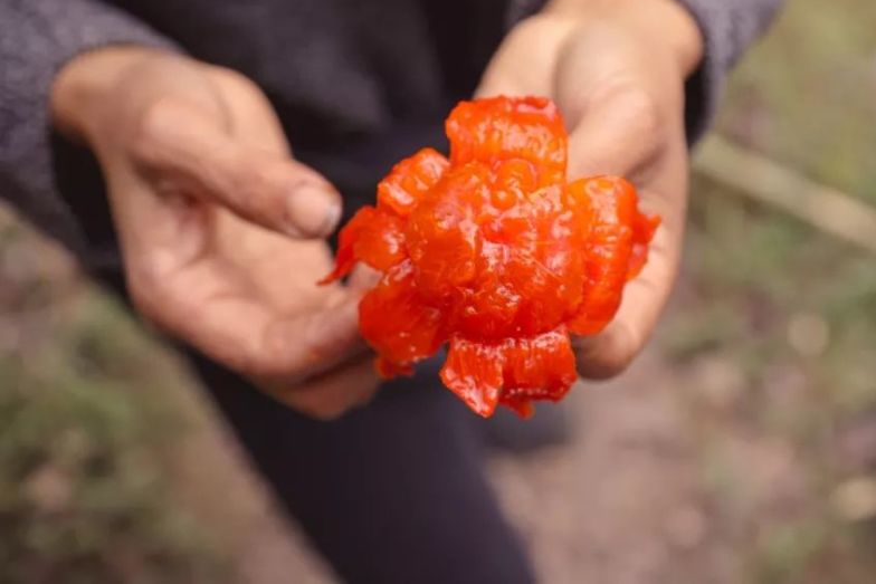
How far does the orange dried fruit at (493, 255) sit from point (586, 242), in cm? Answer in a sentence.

The 3D distance between point (586, 242) and the orange dried fruit at (493, 255) comes to 3.4 cm.

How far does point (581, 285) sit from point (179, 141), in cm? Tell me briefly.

The 3D distance between point (179, 141) and point (581, 285) comes to 16.0 cm.

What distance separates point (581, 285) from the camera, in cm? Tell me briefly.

The picture puts point (581, 285) at a depth of 54.2 cm.

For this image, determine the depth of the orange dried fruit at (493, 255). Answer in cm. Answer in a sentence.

From the viewpoint of this photo, the orange dried fruit at (493, 255) is 53.9 cm away.

